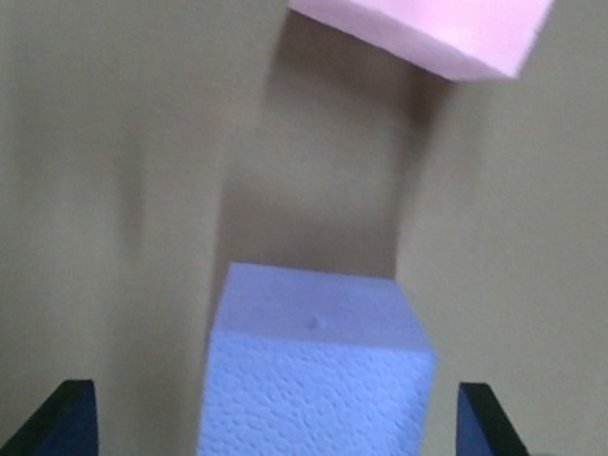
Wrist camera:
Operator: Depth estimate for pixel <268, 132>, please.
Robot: ~8.2 in
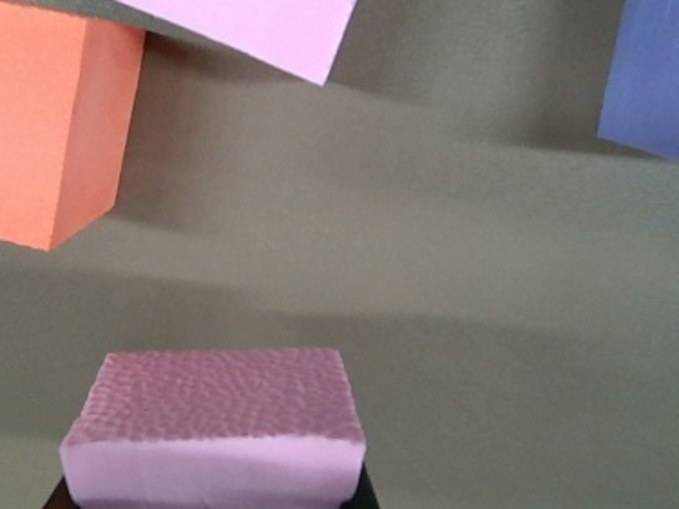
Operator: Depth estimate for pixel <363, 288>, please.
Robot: ~9.8 in
